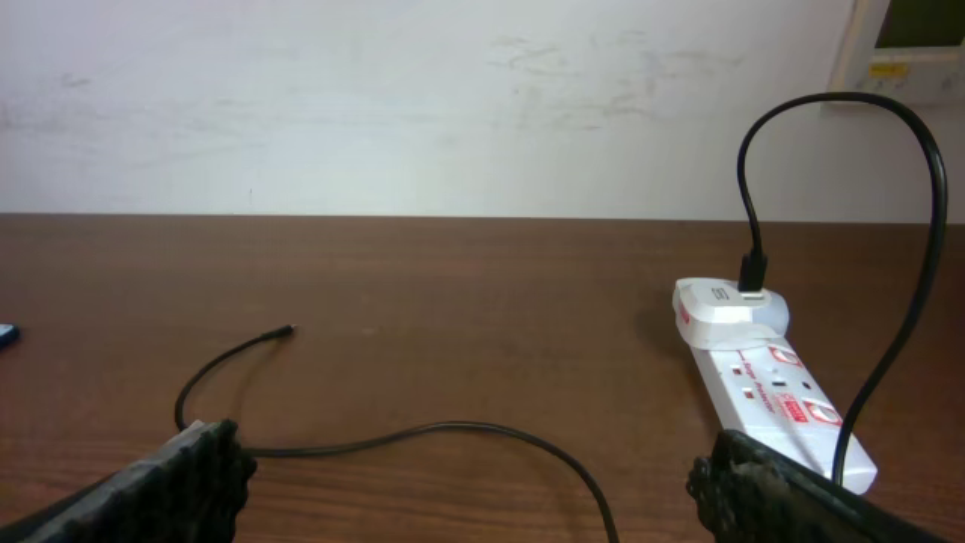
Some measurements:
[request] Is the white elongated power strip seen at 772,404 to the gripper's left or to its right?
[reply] Right!
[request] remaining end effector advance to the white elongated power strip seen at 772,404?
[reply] 0.168 metres or so.
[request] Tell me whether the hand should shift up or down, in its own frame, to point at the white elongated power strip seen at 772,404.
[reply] Move the gripper down.
